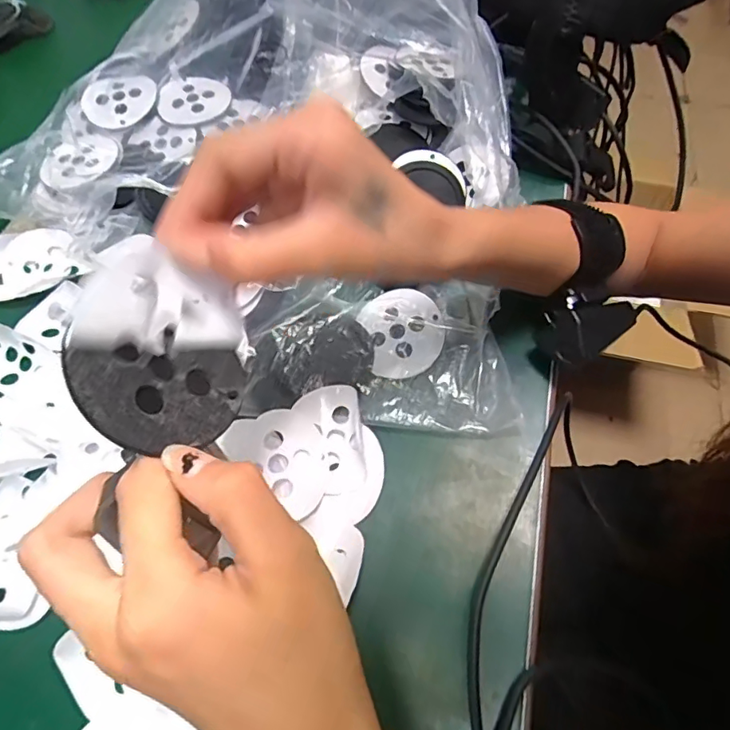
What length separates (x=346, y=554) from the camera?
0.903ft

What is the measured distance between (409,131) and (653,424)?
2.964 feet

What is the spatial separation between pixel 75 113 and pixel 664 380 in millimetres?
1096

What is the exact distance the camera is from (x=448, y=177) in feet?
1.22

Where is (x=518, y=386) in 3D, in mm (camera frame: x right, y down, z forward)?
(97, 13, 308)

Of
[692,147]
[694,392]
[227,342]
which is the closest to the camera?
[227,342]

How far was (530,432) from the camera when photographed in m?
0.29

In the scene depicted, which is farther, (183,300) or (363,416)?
(363,416)

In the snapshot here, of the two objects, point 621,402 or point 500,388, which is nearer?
point 500,388

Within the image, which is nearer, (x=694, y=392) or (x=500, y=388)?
(x=500, y=388)

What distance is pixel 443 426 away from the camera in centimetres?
29.5

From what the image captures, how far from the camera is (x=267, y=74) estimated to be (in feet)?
1.24

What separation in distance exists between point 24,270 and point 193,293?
0.27 metres

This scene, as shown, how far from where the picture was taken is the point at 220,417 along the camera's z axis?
7.57 inches

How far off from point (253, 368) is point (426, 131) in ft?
0.81

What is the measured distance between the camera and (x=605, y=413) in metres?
1.05

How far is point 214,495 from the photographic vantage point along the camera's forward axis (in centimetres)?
15.9

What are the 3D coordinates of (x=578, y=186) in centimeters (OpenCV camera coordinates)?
(17.2, -14.3, 37.9)

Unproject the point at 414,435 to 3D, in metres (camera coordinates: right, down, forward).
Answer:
(0.030, 0.042, 0.300)

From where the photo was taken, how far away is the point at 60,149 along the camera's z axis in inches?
15.99

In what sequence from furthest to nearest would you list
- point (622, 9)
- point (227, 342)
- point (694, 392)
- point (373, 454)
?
point (694, 392)
point (622, 9)
point (373, 454)
point (227, 342)

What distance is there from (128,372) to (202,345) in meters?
0.03

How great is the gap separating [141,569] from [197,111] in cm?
39.1
